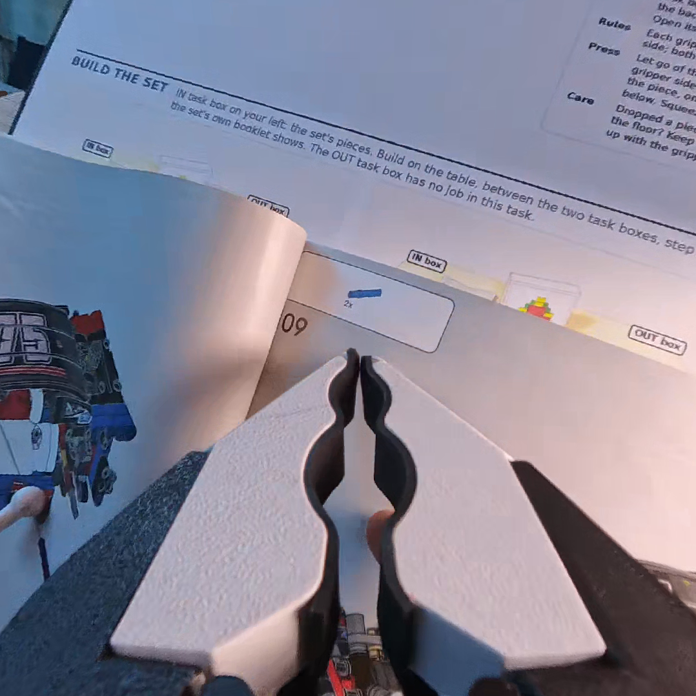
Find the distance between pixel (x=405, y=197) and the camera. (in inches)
7.0
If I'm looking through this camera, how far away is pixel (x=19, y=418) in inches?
7.4
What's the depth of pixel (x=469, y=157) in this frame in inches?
6.9
